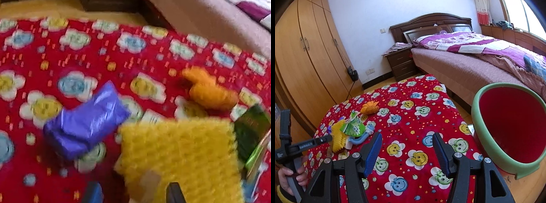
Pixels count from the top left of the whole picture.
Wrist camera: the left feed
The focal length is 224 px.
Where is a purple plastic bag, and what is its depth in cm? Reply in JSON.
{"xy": [85, 126], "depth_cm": 15.7}
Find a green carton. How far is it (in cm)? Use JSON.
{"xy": [254, 134], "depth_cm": 14.6}
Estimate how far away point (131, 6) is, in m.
1.514
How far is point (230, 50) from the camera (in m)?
0.343
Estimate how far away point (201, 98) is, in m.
0.219
